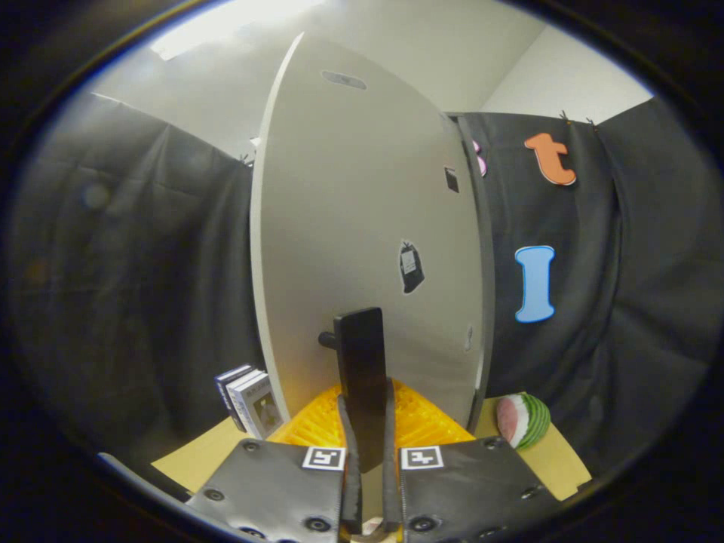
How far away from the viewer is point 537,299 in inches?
28.13

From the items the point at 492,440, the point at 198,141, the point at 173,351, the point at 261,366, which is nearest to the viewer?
the point at 492,440

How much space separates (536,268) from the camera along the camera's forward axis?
0.71 meters

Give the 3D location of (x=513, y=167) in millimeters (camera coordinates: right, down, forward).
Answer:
(555, -455, 721)

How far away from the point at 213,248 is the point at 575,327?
4.716ft

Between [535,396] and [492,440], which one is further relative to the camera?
[535,396]

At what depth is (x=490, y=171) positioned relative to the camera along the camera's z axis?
76.1 cm

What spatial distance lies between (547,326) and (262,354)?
3.895ft

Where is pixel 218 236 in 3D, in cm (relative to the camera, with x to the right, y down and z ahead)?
(-58.2, -16.7, 87.2)

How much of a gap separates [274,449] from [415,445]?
0.179 ft

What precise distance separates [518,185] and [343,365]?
0.93m

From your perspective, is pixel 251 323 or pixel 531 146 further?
pixel 251 323

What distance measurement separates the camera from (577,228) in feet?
2.05

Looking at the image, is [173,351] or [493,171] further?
[493,171]

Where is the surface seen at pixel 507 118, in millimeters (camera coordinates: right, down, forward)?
(589, -751, 703)

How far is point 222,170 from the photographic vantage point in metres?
0.87

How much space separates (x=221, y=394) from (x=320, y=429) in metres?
0.68

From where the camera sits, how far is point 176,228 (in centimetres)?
69.5

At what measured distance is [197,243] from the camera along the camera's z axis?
784mm

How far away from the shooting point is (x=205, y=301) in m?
0.80

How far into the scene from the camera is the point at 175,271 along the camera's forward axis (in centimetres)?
69.2

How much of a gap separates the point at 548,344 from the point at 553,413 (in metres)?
0.43

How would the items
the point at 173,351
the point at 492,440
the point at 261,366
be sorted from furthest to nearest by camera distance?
the point at 261,366 > the point at 173,351 > the point at 492,440
